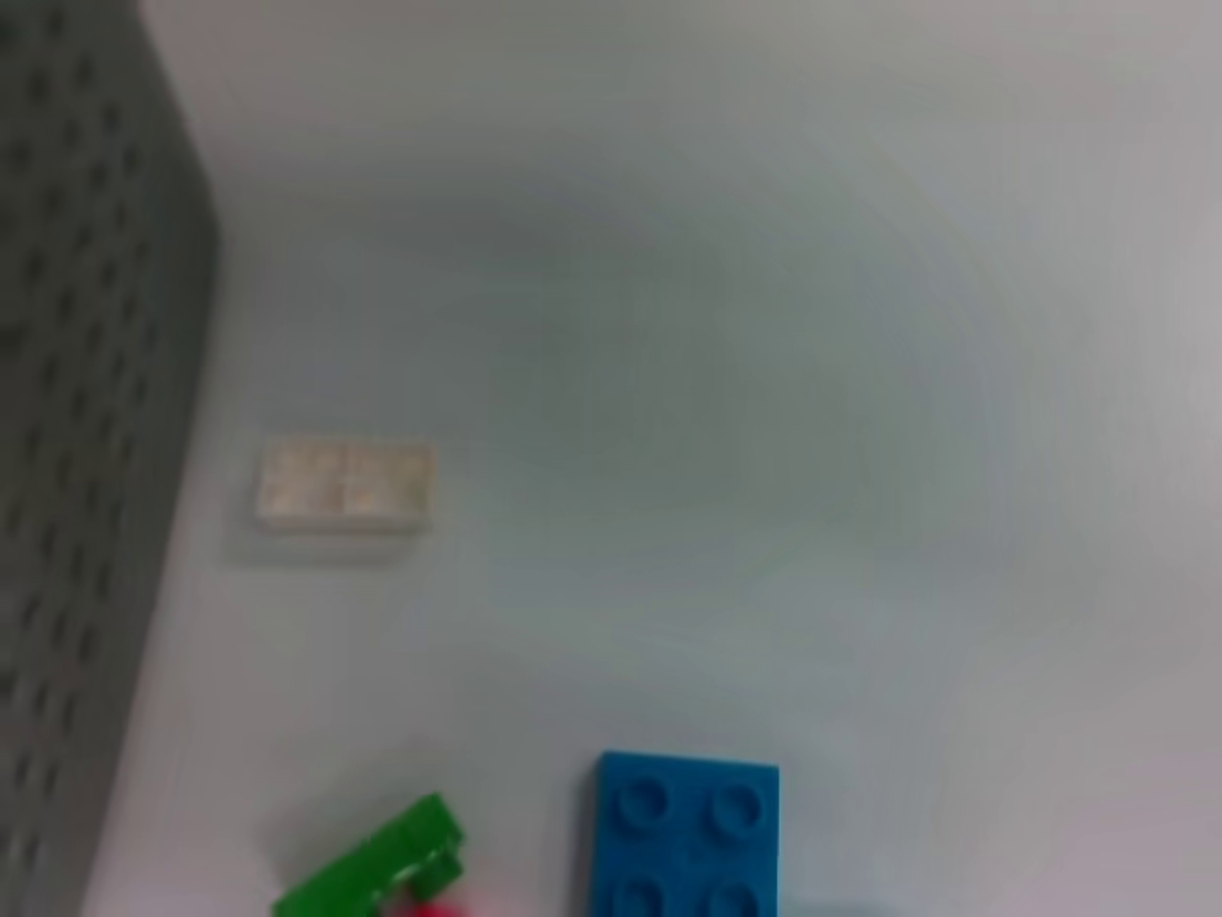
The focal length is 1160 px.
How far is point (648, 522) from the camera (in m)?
0.225
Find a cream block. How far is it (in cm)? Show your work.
Location: (346, 486)
Opposite edges: (254, 487), (432, 487)
Apparent span = 432 - 254 = 178 px
Actual span ≈ 3.2 cm
Distance = focal length × actual span / apparent span = 1160 × 3.2 / 178 = 20.9 cm
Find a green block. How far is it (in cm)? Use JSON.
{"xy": [371, 877], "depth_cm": 18.9}
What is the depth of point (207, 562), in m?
0.218
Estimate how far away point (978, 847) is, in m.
0.208
